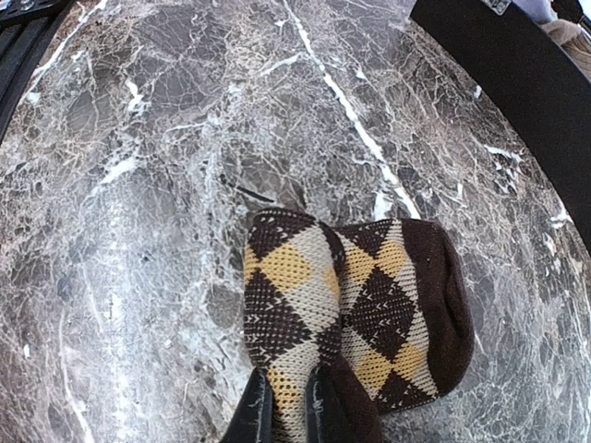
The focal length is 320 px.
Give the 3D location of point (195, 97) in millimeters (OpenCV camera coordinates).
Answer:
(-49, -66, 154)

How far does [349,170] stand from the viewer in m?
0.150

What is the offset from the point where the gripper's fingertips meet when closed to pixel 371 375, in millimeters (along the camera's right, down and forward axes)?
(31, 6, 13)

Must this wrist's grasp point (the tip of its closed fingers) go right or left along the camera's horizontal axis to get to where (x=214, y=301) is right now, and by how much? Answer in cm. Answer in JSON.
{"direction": "left", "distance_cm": 2.8}

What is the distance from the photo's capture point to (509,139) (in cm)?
19.0

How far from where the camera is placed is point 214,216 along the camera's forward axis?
0.129m

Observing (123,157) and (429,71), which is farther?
(429,71)

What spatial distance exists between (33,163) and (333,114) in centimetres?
16.2

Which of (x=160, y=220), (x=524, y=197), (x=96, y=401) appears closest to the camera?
(x=96, y=401)

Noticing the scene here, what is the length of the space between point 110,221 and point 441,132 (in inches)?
7.40

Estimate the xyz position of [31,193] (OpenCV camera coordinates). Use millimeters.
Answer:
(-122, -14, 117)

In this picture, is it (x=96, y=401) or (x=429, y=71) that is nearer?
(x=96, y=401)

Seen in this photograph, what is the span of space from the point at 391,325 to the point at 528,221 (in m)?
0.129

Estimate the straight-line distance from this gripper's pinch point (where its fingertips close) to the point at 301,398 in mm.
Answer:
21

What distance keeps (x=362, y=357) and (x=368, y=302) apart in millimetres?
22

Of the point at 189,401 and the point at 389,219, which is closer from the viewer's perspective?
the point at 189,401

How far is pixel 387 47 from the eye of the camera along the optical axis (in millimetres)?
206

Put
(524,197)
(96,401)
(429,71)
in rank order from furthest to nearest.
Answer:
1. (429,71)
2. (524,197)
3. (96,401)

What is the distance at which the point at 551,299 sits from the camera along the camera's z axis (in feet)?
0.462

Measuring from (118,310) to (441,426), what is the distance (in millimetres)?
142

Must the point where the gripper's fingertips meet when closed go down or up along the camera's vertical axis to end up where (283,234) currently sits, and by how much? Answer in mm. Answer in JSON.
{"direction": "up", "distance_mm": 48}

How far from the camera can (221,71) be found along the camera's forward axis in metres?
0.165

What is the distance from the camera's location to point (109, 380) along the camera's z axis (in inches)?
3.73

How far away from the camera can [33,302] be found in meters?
0.099

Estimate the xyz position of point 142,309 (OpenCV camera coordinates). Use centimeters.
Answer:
(-5.5, 3.3, 10.8)

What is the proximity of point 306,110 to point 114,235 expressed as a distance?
0.371 feet

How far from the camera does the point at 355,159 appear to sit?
15.3cm
